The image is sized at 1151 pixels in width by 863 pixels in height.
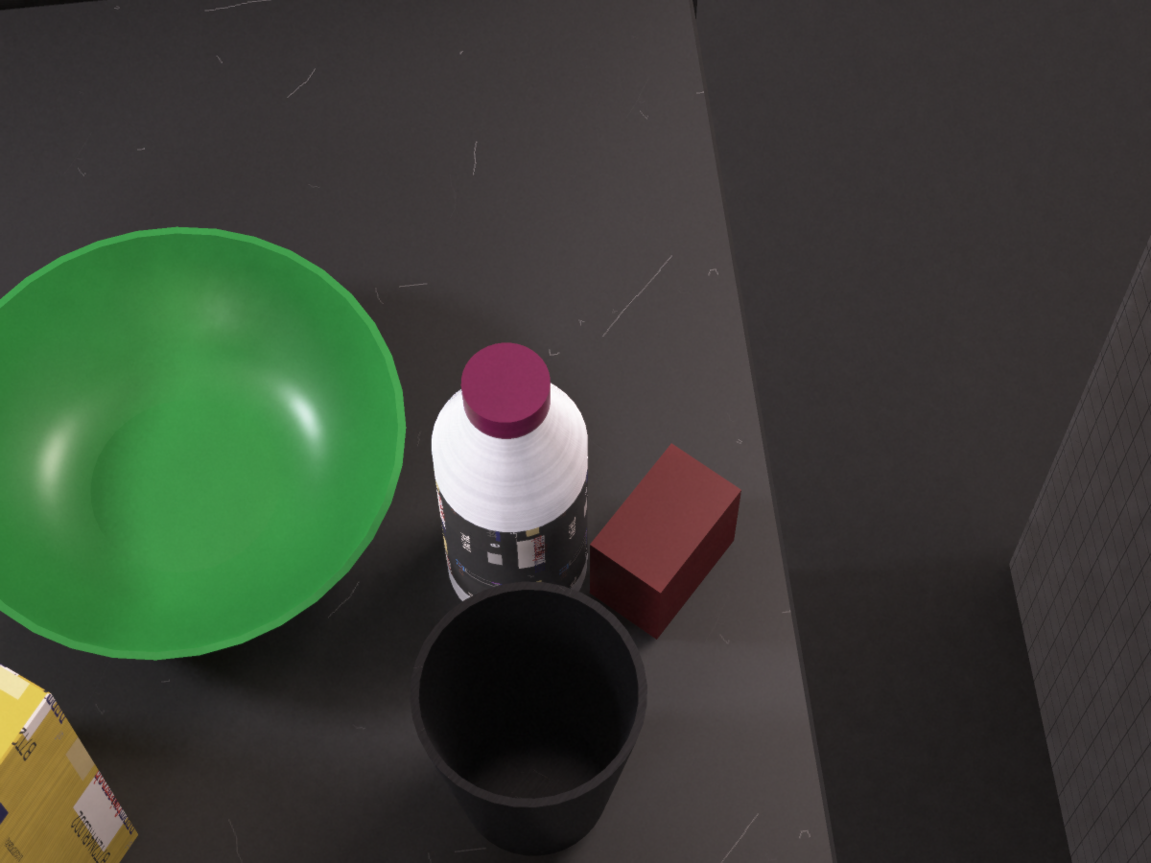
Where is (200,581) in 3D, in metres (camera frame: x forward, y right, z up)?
(0.933, -0.147, -0.059)

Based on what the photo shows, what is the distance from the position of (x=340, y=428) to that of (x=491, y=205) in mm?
128

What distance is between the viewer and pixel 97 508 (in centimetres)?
94.7

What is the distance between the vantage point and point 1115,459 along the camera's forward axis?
1523 mm

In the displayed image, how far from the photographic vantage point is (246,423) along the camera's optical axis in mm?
963

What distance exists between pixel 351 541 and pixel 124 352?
5.32 inches

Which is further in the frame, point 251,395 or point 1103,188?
point 1103,188

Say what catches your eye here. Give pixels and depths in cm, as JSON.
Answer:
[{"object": "cup", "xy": [529, 711], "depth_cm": 90.6}, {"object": "block", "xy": [664, 541], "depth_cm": 89.1}]

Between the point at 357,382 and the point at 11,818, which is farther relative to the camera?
the point at 357,382

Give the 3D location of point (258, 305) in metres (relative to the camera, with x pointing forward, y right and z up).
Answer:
(0.961, -0.128, 0.051)

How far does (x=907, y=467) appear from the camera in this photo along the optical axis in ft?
6.222

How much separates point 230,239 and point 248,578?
13.5cm

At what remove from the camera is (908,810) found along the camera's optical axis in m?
1.776

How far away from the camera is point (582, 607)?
82.4 cm

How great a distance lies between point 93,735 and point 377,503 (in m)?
0.141

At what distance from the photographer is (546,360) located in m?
0.980

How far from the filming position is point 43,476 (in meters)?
0.947

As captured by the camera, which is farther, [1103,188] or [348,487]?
[1103,188]
